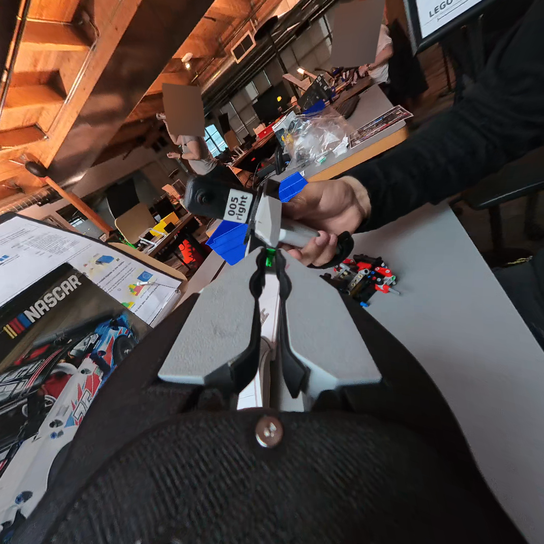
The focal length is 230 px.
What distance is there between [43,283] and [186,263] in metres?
3.29

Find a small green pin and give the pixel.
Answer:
(269, 261)

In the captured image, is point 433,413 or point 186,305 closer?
point 433,413

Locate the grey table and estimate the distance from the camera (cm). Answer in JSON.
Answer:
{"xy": [441, 338], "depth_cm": 22.9}

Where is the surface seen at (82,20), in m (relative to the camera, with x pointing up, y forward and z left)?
(3.662, 3.320, 2.763)

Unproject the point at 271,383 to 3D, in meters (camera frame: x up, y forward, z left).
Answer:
(-0.148, 0.303, 0.001)

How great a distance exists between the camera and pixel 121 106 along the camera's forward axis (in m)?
4.12

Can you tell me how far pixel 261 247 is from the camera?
12.8cm

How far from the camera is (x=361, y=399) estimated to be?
0.06 meters

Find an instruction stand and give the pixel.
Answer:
(73, 259)

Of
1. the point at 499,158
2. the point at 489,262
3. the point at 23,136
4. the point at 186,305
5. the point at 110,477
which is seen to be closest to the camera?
the point at 110,477

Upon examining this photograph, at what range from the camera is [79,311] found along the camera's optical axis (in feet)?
1.08

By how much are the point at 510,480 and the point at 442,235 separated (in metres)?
0.28

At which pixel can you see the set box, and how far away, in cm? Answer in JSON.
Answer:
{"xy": [59, 338], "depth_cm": 30.7}

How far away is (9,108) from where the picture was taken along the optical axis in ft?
11.34

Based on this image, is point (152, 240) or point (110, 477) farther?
point (152, 240)

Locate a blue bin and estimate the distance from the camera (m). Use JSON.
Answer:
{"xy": [232, 241], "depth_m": 0.634}

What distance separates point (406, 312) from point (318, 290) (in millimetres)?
226

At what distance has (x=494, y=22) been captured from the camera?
725 mm

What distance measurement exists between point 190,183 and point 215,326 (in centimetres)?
22.9

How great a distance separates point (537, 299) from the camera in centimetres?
29.9

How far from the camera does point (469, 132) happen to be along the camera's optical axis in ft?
0.96
